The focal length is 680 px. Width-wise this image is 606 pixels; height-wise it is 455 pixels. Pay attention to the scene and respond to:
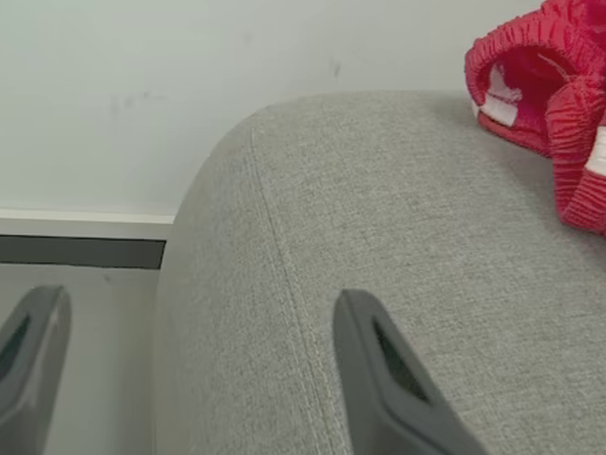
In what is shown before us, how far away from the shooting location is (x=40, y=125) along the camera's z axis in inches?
24.39

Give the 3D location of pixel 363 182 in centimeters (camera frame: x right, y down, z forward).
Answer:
(2.7, -2.1, 32.1)

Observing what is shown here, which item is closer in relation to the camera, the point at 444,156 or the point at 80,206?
the point at 444,156

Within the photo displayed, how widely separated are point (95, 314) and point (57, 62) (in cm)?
25.7

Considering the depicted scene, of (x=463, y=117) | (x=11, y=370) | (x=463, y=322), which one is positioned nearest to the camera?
(x=11, y=370)

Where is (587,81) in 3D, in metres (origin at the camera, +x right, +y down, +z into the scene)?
(0.118, -0.061, 0.302)

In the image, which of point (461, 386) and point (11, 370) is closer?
point (11, 370)

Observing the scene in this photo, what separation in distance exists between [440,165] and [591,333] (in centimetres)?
11.5

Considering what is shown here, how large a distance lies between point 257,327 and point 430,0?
0.450 metres

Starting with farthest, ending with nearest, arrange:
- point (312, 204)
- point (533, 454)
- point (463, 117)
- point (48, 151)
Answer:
point (48, 151) → point (463, 117) → point (312, 204) → point (533, 454)

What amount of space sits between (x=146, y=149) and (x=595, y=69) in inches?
17.48

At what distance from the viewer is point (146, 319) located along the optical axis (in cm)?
68.9

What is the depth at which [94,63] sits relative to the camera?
597 millimetres

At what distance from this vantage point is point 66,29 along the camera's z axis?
0.574 meters

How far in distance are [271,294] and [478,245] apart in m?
0.086

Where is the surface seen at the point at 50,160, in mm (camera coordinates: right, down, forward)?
(-253, -68, 642)

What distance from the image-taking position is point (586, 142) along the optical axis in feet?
0.960

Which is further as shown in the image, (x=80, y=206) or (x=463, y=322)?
(x=80, y=206)

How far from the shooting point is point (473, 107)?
37.8 centimetres

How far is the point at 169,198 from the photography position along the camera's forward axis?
698 mm

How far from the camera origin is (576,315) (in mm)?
250

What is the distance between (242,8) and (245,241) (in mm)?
346

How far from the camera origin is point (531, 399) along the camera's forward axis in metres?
0.220
